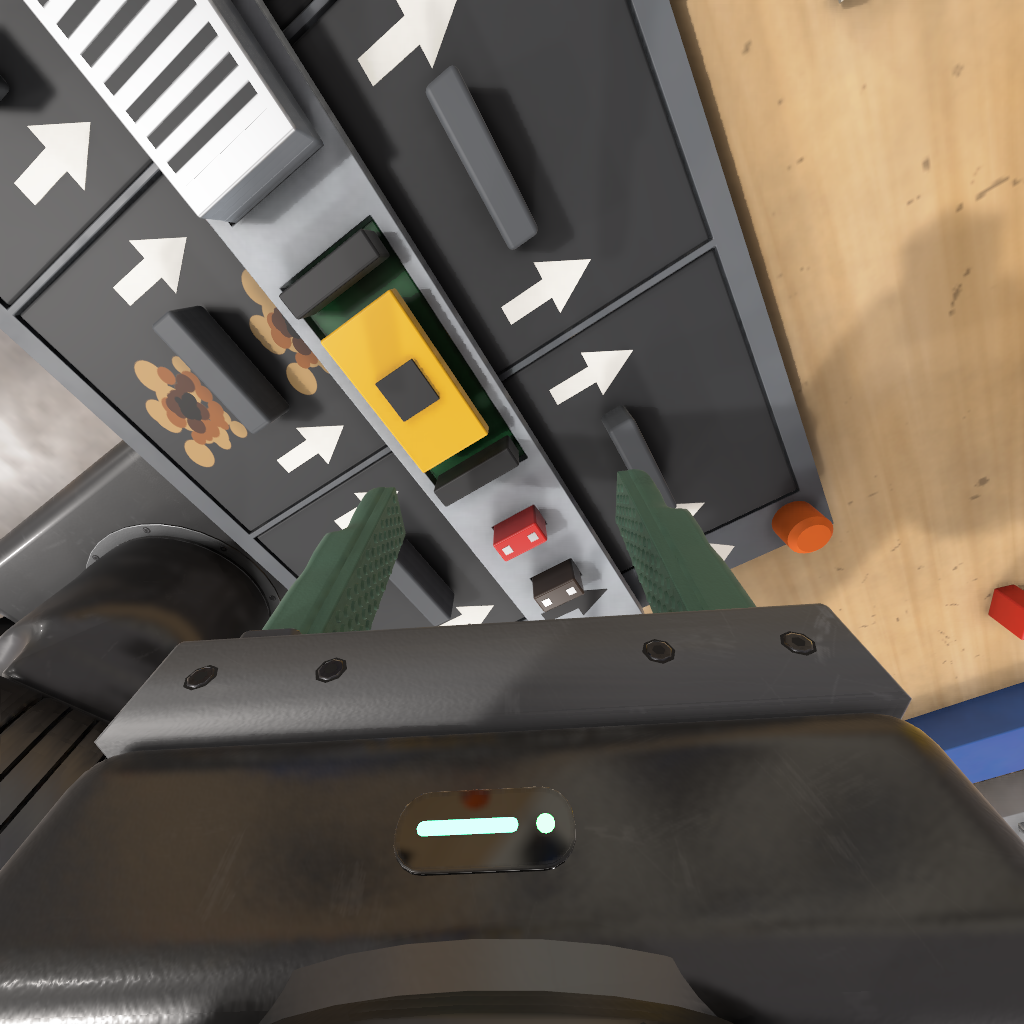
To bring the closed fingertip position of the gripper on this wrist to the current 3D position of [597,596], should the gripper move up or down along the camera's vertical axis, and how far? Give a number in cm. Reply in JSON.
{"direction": "down", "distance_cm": 5.0}

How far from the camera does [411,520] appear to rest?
0.798ft

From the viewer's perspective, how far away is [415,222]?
0.581ft

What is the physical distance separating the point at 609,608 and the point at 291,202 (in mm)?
232

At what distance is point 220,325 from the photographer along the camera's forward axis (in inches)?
7.67

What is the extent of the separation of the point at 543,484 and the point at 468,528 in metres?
0.044

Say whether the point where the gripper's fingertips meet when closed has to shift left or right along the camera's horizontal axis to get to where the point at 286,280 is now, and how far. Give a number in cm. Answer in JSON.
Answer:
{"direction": "left", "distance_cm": 8.5}

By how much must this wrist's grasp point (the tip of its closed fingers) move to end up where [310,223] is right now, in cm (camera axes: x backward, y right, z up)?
(-0.2, -7.2, 10.2)

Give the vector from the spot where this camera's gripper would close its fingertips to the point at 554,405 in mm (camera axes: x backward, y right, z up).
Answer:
(-49, 21, 46)

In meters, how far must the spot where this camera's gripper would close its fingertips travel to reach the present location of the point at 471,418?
0.044

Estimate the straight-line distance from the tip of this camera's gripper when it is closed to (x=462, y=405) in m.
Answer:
0.048

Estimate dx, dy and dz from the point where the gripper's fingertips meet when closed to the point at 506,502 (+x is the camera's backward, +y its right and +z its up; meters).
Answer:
(-0.060, -0.001, 0.001)

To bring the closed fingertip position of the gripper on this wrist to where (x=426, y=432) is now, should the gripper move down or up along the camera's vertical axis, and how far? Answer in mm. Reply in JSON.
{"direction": "up", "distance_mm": 30}

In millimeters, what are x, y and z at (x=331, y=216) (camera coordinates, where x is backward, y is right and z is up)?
(-165, -65, 107)

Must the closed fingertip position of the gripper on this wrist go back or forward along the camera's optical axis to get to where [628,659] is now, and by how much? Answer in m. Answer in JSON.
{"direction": "back", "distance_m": 0.096}

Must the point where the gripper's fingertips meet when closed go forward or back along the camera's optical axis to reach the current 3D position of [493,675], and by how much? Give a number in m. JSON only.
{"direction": "back", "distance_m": 0.096}

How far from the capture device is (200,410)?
213 mm

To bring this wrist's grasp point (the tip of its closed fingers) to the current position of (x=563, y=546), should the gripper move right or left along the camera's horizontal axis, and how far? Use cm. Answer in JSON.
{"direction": "right", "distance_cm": 2.8}

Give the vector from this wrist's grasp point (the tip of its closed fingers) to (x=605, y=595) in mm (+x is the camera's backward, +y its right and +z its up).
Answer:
(-89, 53, -49)

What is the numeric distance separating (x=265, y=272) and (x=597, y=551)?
0.189 metres
